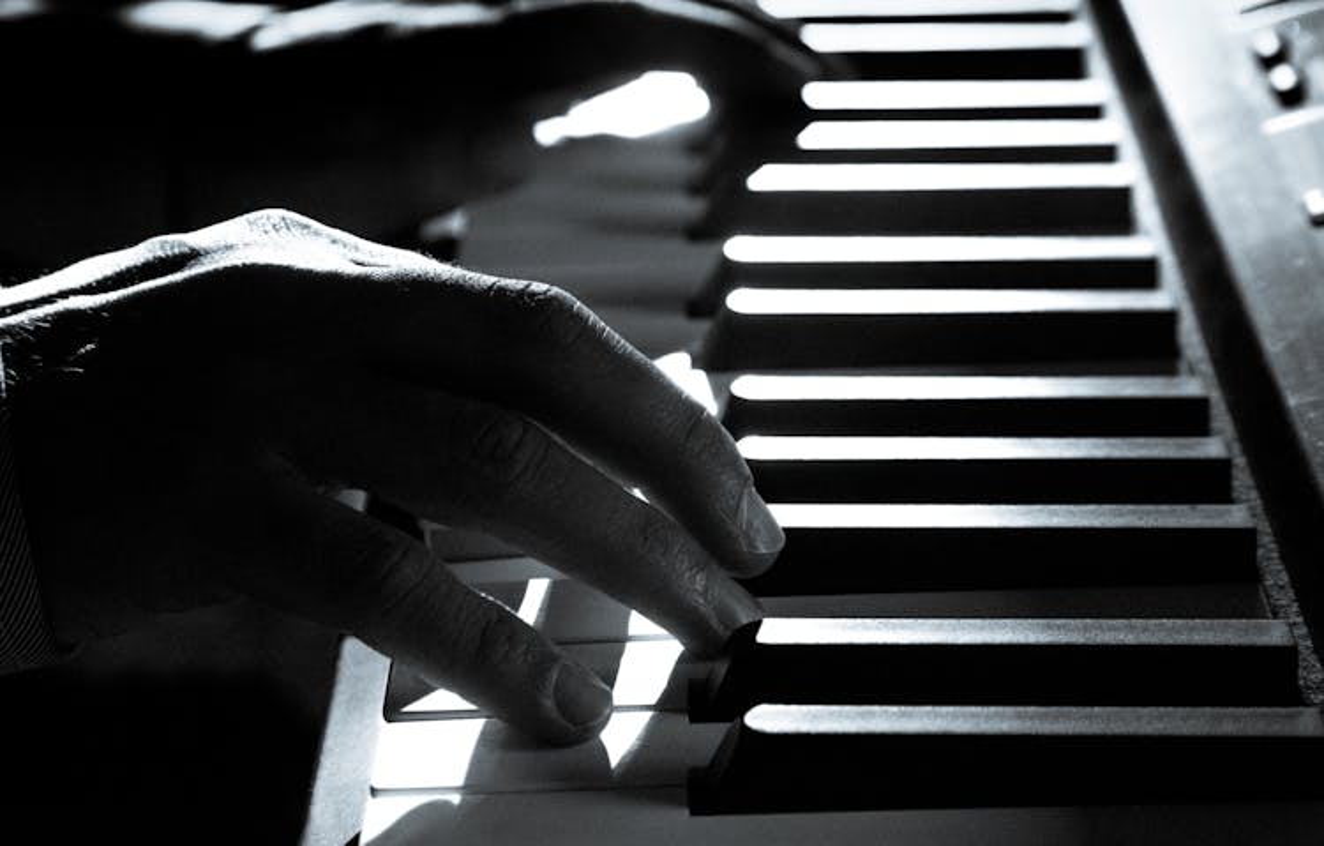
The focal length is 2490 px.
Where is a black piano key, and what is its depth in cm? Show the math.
Location: (998, 666)
Opposite edges: (696, 687), (1294, 661)
Apparent span = √((1294 − 696)² + (687 − 661)²) = 599 px
True span ≈ 9.3 cm
Depth = focal length × true span ÷ apparent span = 2490 × 9.3 ÷ 599 = 38.7 cm
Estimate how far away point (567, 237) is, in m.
0.554
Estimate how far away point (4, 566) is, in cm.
40.8
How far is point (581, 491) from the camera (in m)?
0.399
